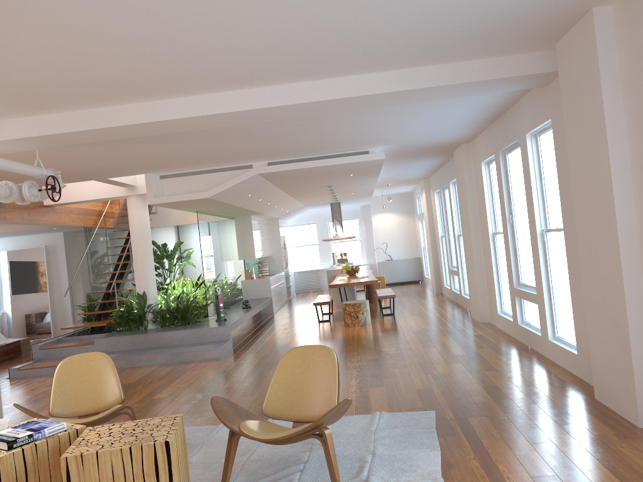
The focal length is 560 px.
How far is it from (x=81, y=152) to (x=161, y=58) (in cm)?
276

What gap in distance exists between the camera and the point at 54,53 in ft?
11.4

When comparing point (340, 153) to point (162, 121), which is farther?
point (340, 153)

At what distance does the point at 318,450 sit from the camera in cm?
386

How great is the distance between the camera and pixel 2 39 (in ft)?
10.5

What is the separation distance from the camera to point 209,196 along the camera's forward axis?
7887 millimetres

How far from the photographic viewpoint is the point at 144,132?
201 inches

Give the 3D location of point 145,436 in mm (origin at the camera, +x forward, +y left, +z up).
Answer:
(2957, 932, -1039)

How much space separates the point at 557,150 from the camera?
194 inches

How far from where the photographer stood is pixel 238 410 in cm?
362

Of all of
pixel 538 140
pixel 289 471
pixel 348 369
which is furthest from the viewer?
pixel 348 369

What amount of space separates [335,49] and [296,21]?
2.03 feet

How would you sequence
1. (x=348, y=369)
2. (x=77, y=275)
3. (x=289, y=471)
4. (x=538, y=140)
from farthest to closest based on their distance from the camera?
1. (x=77, y=275)
2. (x=348, y=369)
3. (x=538, y=140)
4. (x=289, y=471)

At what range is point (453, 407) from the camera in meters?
4.52

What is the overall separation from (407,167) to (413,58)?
6.21 meters

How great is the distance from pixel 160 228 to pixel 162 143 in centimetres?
788

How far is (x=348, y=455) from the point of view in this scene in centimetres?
371

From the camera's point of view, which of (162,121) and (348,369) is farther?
(348,369)

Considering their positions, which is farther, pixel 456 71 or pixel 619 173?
pixel 456 71

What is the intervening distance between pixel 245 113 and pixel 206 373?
3533mm

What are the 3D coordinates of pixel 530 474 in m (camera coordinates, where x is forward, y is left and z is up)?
(3.17, -1.19, -1.33)

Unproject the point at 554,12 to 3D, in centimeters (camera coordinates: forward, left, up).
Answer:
(371, -155, 152)

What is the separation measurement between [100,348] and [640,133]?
303 inches
